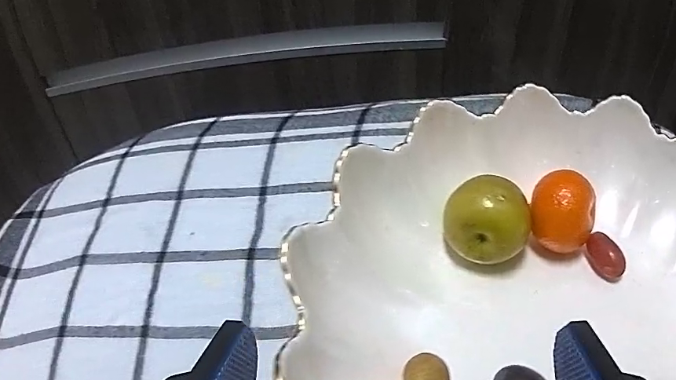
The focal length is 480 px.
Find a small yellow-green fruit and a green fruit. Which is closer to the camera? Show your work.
Small yellow-green fruit: at (427, 378), depth ~ 20.4 cm
Green fruit: at (485, 228), depth ~ 24.3 cm
Depths: 20.4 < 24.3
Answer: small yellow-green fruit
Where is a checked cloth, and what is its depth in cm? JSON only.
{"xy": [119, 232], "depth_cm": 28.2}
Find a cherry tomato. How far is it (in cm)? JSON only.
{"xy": [605, 254], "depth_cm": 25.6}
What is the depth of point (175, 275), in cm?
26.4
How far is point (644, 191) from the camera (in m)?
0.278
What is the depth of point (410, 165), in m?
0.266
